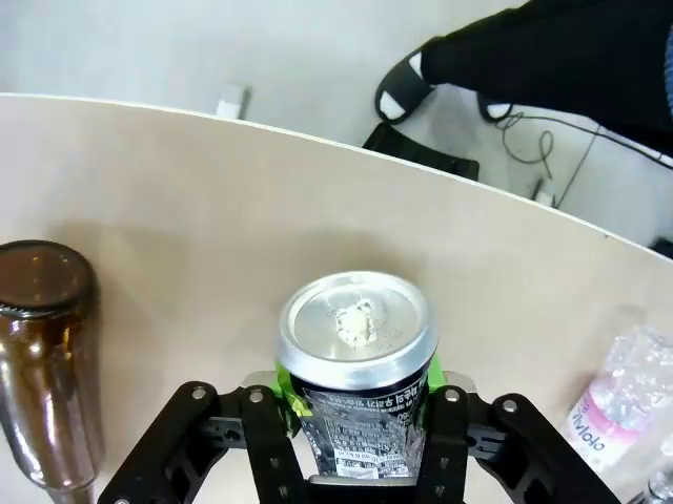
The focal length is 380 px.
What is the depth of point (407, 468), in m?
0.121
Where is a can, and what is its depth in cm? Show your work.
Position in the image: (359, 336)
Edge pixels: (280, 367), (426, 380)
Size in the image = sqrt((426 - 280)^2 + (380 - 367)^2) = 147 px
Physical size ≈ 4.4 cm
Depth = focal length * physical size / size in the image = 380 * 4.4 / 147 = 11.4 cm
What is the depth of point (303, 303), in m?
0.119
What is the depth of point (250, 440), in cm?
9.0
